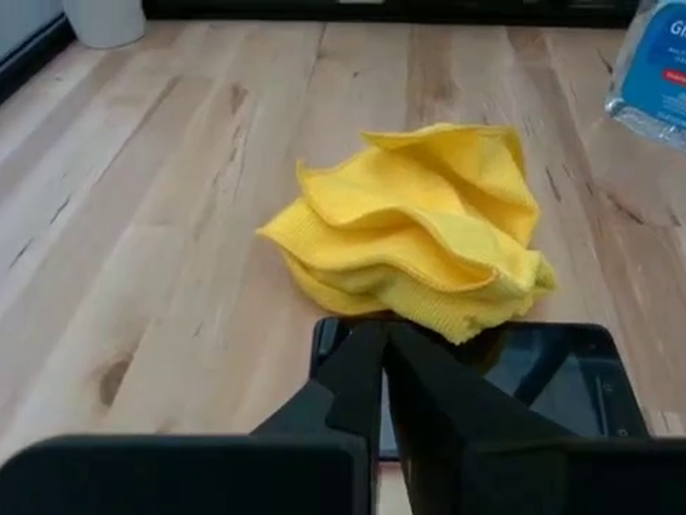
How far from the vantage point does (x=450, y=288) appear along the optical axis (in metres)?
0.20

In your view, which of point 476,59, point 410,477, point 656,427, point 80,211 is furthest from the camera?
point 476,59

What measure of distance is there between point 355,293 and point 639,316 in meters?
0.15

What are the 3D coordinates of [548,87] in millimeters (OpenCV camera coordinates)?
(180, -149, 406)

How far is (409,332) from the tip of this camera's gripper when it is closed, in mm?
12

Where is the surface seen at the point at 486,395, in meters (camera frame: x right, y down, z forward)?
(0.021, 0.021, 0.069)

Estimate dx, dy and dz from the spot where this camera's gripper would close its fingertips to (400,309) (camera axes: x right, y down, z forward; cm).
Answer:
(1.8, 0.6, 12.1)

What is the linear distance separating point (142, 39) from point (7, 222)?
279 millimetres

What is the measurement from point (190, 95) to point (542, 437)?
42.4 cm

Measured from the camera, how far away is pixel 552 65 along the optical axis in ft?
1.41

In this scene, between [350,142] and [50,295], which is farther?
[350,142]

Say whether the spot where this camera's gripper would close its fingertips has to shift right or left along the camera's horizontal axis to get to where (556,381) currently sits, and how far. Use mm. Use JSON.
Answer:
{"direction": "right", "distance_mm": 92}

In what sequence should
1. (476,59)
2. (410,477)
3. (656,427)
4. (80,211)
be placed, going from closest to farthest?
(410,477), (656,427), (80,211), (476,59)

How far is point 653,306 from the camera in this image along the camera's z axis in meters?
0.25

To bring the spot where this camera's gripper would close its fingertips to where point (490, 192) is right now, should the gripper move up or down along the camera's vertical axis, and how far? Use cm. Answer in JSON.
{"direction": "up", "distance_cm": 5.6}

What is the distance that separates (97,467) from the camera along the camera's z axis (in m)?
0.03

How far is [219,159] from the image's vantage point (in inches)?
13.70

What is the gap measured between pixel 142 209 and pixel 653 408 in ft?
1.04

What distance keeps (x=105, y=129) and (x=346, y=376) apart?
0.38 m

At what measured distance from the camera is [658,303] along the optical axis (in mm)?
251

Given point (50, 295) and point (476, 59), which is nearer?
point (50, 295)

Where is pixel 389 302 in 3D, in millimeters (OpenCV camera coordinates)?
(23, 23, 233)

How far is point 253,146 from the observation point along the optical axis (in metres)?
0.36

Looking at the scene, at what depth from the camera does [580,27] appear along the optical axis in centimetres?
48.0

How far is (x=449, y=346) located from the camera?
0.767ft

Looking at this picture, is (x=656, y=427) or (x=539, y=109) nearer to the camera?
(x=656, y=427)

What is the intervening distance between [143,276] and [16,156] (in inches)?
7.25
